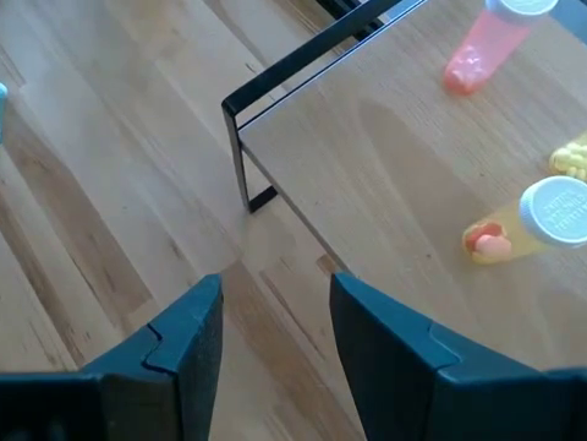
If you stood in front of the camera looking at it, would the yellow bottle at (557,216) be on your right?
Answer:
no
If the image is revealed gradually from the bottom up, which of the yellow bottle at (557,216) or the pink bottle at (499,31) appears last?
Answer:
the pink bottle
